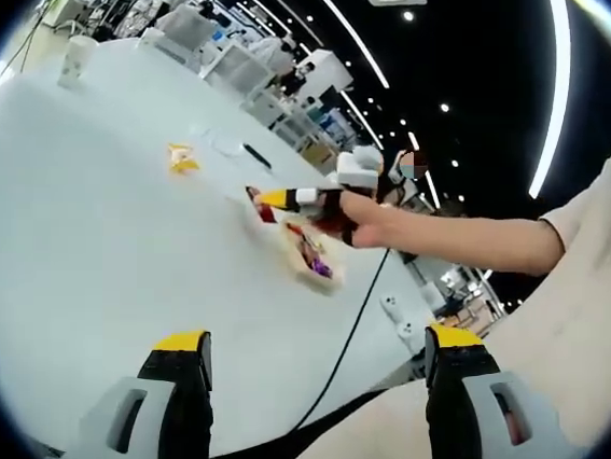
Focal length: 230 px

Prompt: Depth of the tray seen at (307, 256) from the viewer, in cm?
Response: It's roughly 48.4 cm from the lens.

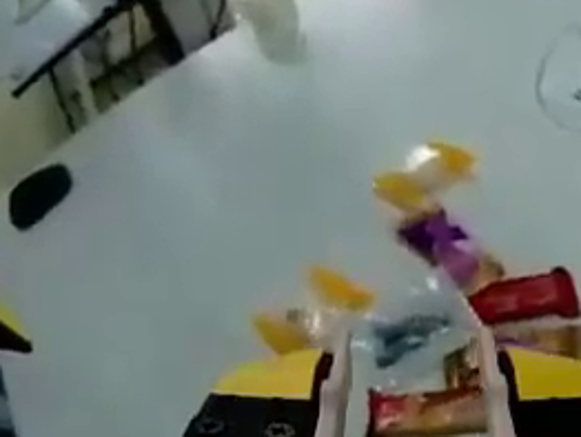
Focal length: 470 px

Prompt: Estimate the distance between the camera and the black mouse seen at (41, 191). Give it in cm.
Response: Close to 52.8 cm.

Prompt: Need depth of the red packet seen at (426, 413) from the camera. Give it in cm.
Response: Somewhere near 24.9 cm.

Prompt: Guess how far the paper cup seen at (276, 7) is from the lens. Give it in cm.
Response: About 55.1 cm.

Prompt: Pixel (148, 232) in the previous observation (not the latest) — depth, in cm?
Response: Approximately 23.5 cm.

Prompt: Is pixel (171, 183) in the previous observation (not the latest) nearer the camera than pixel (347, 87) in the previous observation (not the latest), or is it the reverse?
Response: Pixel (171, 183) in the previous observation (not the latest), by the look of it.

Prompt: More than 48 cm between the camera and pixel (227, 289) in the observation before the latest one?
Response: no

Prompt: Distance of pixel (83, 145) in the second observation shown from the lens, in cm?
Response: The camera is 60.6 cm from pixel (83, 145) in the second observation shown.

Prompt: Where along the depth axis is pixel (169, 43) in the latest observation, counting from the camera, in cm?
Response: About 89.6 cm.

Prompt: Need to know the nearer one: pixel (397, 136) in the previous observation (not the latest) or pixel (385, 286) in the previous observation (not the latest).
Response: The closer one is pixel (385, 286) in the previous observation (not the latest).

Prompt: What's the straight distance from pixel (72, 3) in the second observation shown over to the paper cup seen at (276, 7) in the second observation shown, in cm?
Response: They're about 47.8 cm apart.

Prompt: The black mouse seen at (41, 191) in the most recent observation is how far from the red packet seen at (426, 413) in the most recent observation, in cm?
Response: Close to 49.3 cm.

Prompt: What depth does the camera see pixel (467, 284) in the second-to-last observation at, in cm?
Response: The camera is 461.1 cm from pixel (467, 284) in the second-to-last observation.

